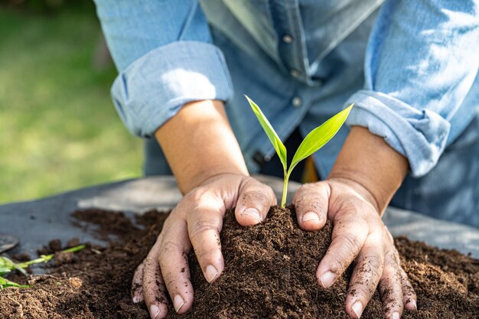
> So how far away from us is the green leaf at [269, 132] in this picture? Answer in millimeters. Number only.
684
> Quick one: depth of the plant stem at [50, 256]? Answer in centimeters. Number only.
76.3
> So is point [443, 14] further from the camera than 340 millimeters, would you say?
yep
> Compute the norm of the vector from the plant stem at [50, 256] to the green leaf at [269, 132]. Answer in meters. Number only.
0.218
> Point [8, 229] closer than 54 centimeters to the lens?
nope
